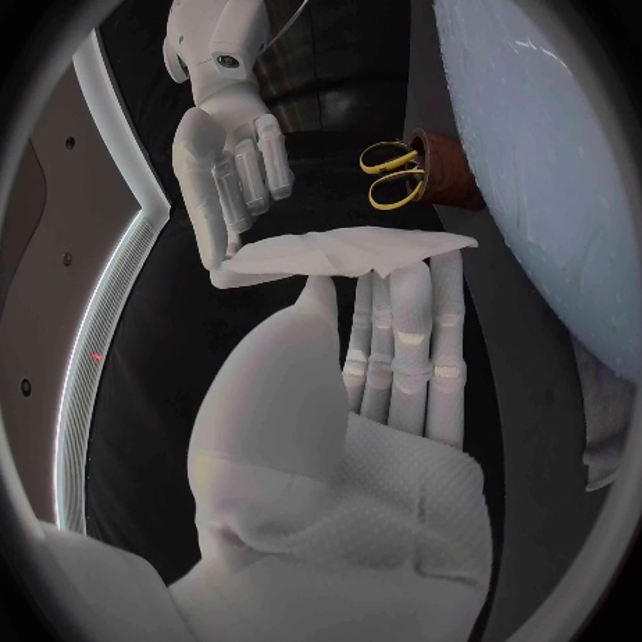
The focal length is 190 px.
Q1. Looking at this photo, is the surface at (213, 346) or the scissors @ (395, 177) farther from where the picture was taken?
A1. surface at (213, 346)

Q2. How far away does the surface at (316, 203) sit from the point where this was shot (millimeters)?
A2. 840

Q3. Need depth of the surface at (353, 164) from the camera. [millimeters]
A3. 918

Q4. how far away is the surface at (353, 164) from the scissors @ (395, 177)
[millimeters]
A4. 890

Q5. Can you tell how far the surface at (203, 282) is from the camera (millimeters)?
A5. 770

